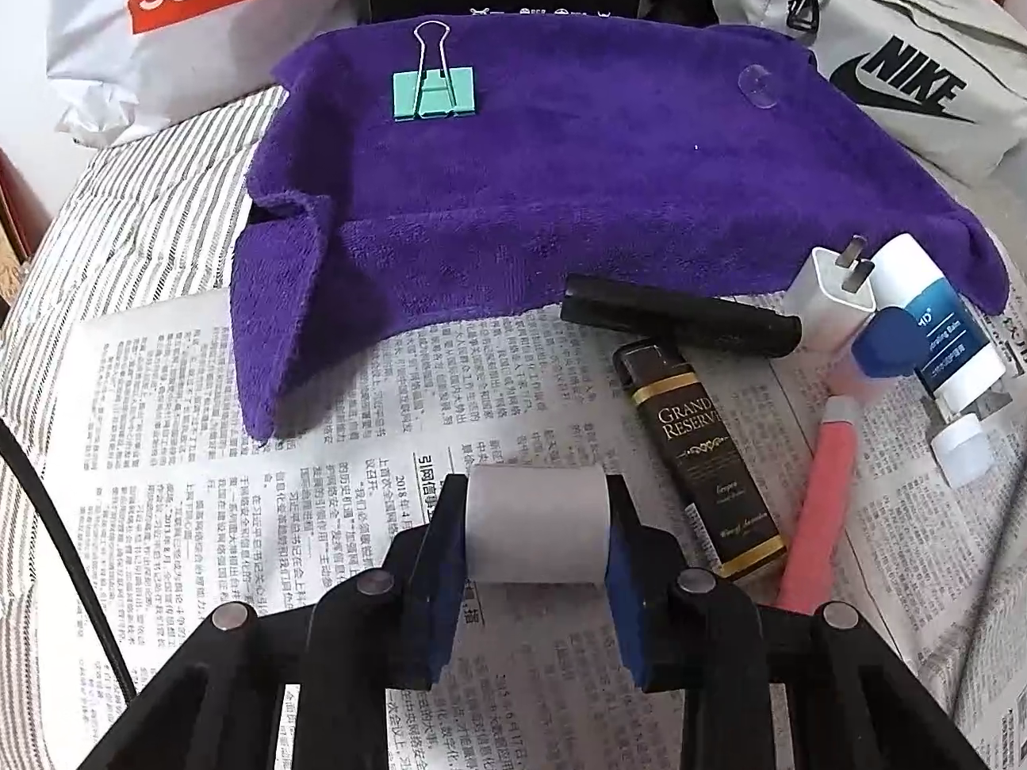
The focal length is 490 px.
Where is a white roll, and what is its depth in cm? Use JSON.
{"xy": [538, 526], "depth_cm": 9.7}
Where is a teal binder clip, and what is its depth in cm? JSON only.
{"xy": [423, 92], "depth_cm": 21.4}
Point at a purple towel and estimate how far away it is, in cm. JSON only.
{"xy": [613, 150], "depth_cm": 21.3}
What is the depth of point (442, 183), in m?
0.191
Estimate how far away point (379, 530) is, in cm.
11.9
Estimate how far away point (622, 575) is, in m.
0.085
